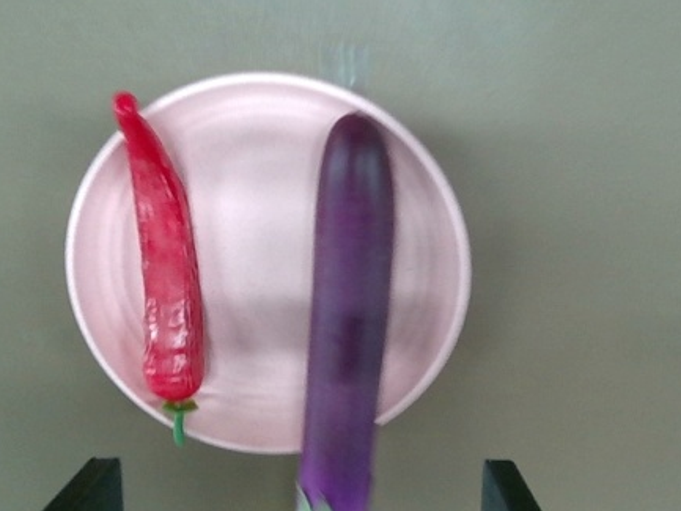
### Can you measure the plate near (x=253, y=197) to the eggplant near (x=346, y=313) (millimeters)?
The straight-line distance between the plate near (x=253, y=197) and the eggplant near (x=346, y=313) is 82 mm.

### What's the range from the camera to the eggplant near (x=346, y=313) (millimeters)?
The eggplant near (x=346, y=313) is at a depth of 292 mm.

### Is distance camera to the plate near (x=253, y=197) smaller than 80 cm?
yep

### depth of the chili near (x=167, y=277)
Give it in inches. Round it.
From where the picture was taken, the chili near (x=167, y=277) is about 12 in away.

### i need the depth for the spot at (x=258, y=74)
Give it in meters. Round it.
The camera sees the spot at (x=258, y=74) at a depth of 0.29 m.

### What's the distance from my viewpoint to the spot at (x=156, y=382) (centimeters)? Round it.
The z-distance from the camera to the spot at (x=156, y=382) is 32 cm.

